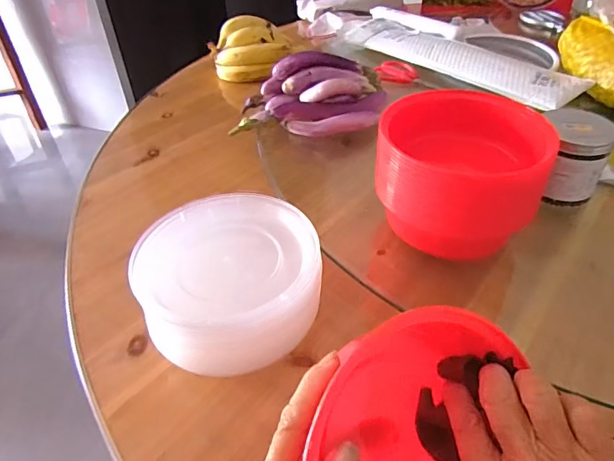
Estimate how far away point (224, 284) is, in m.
0.419
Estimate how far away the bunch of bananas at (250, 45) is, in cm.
95.4
